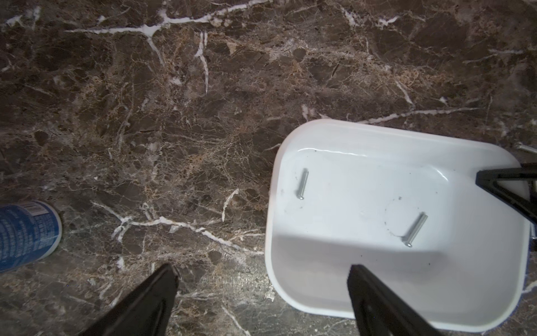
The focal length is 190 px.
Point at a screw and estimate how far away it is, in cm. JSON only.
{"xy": [304, 173], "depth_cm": 23.4}
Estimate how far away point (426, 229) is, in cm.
23.6
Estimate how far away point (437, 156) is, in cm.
21.1
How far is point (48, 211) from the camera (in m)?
0.216
